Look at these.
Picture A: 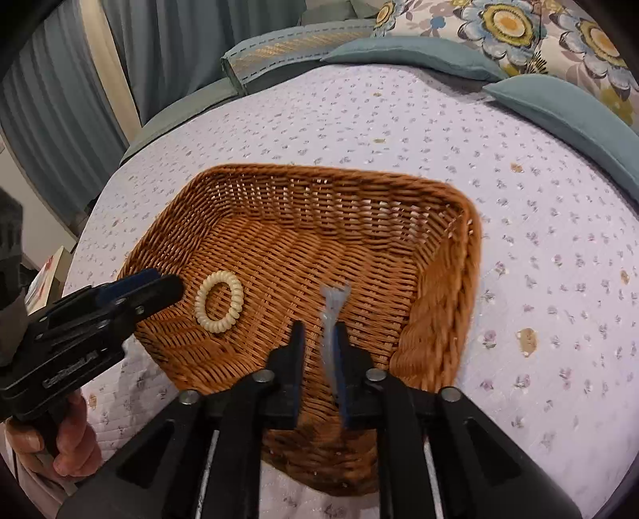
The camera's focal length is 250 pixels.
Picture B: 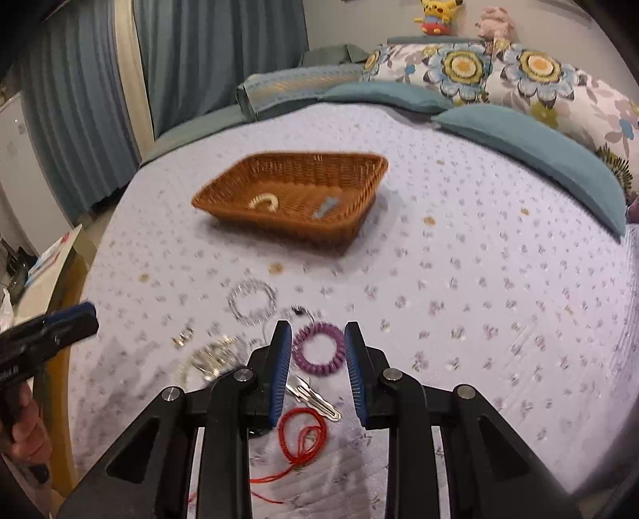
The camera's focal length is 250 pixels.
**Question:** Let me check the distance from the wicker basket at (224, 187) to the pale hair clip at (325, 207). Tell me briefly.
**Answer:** approx 20.6 centimeters

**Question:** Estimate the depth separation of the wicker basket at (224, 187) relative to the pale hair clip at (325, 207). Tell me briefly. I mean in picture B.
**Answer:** My estimate is 7.0 centimeters.

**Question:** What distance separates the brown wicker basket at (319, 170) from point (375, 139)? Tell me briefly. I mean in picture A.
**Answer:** They're about 21.9 centimeters apart.

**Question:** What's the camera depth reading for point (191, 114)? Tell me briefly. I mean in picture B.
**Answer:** Roughly 173.2 centimeters.

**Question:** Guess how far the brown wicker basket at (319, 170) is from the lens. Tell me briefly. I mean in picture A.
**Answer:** Maybe 19.2 centimeters.

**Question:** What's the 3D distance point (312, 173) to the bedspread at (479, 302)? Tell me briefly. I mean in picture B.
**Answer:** About 33.8 centimeters, straight-line.

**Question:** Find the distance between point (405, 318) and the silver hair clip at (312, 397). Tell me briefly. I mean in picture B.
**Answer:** I'd say 11.4 centimeters.

